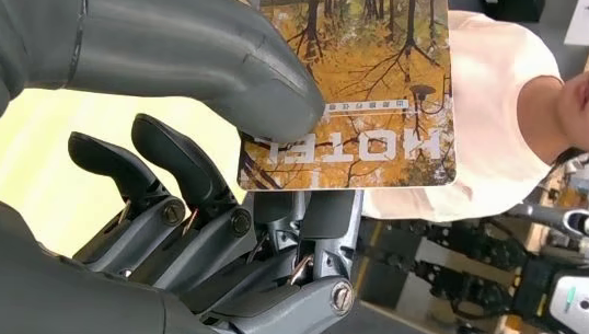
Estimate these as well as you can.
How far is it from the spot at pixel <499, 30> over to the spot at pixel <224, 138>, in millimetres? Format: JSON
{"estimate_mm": 609}
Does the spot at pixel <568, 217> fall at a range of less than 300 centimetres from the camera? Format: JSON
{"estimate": true}
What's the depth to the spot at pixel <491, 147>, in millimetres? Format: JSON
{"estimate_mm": 858}
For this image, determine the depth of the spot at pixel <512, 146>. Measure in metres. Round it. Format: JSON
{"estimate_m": 0.84}
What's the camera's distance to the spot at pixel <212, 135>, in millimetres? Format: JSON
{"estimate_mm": 569}
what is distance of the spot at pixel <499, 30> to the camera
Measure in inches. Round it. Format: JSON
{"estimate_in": 35}
